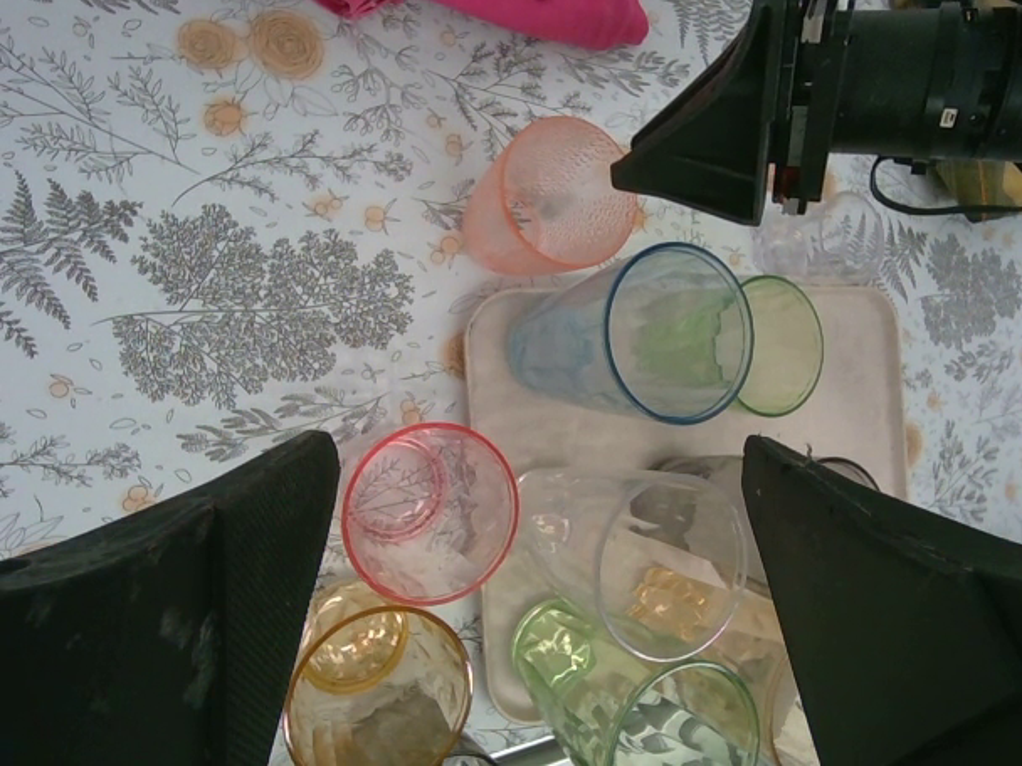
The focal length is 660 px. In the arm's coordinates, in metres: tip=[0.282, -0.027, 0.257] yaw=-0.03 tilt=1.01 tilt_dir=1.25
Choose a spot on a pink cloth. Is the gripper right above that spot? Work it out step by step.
Pink cloth: pixel (580, 2)
Where the gripper would land: (362, 426)
Error right in the picture: about 0.124 m
Error up in the picture: about 0.268 m
Picture right, in the arm's axes = (cos(yaw), sin(yaw)) = (cos(-0.03), sin(-0.03)) = (1.000, -0.030)
Picture up, in the arm's axes = (-sin(yaw), cos(yaw)) = (0.030, 1.000)
Move = error right * picture right + error up * picture up = 0.124 * (1.000, -0.030) + 0.268 * (0.030, 1.000) = (0.132, 0.264) m
Goal = tip + move = (0.282, -0.027) + (0.132, 0.264) = (0.414, 0.237) m
Length of the move = sqrt(0.132^2 + 0.264^2) = 0.295 m
Lined up (within 0.02 m)? 0.295 >= 0.02, so no
